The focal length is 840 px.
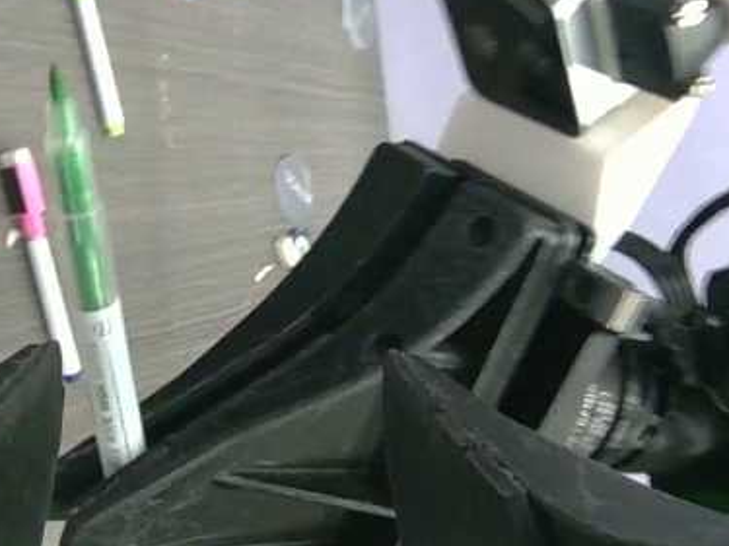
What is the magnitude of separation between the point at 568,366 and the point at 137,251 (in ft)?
1.00

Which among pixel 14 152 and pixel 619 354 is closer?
pixel 619 354

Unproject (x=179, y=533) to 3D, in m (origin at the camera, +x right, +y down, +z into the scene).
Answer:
(-0.040, 0.057, 0.179)

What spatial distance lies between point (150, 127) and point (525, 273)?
336 millimetres

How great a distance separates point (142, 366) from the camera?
0.45m

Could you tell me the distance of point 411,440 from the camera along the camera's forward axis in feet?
0.40

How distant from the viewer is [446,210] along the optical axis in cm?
19.4

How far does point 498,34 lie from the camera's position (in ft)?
0.65

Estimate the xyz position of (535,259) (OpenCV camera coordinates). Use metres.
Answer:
(0.035, -0.003, 0.183)

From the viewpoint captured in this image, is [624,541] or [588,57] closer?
[624,541]

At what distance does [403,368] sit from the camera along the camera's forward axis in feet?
0.43

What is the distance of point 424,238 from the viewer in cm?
20.6

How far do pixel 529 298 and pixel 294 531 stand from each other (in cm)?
7.6

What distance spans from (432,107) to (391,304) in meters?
0.68

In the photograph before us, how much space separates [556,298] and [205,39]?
40.0 cm

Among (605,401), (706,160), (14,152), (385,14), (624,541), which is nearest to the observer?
(624,541)

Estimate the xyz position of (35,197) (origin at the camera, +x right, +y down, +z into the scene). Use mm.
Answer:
(-149, -34, 364)

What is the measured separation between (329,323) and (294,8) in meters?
0.51

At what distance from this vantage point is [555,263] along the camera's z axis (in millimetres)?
186

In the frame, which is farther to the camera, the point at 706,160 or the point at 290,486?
the point at 706,160

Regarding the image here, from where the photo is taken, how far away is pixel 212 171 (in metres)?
0.53

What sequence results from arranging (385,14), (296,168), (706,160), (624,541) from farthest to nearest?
(385,14)
(706,160)
(296,168)
(624,541)

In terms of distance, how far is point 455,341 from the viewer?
0.617ft
